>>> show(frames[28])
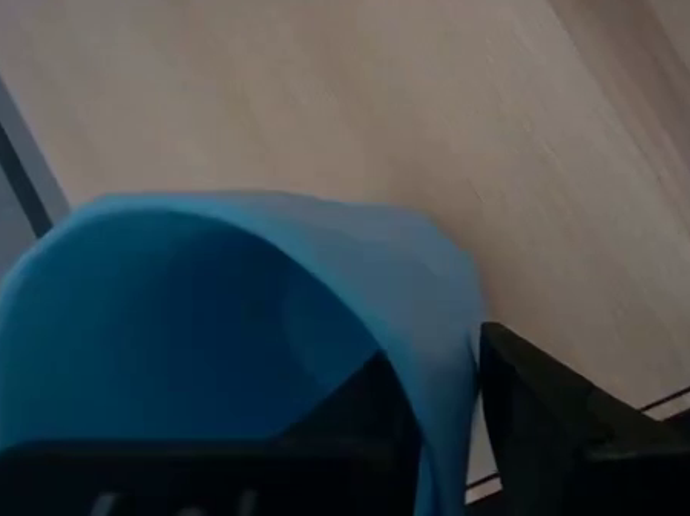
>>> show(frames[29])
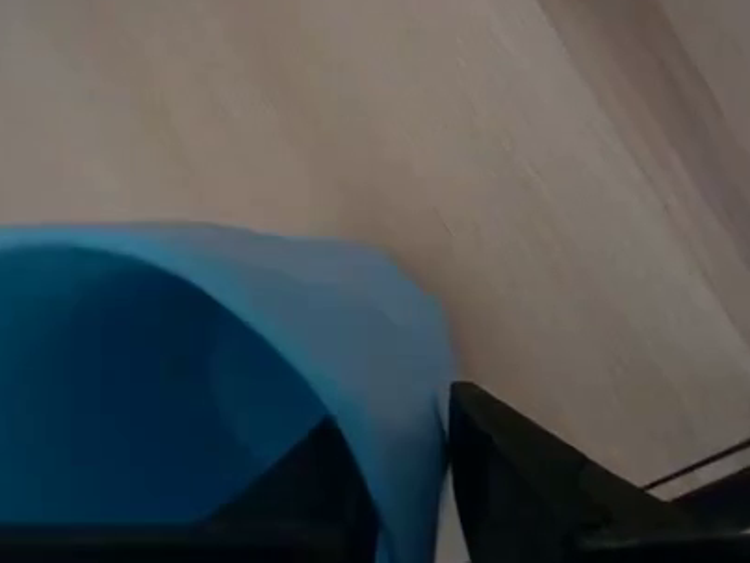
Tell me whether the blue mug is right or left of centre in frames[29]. Left
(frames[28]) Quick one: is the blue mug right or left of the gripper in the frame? Left
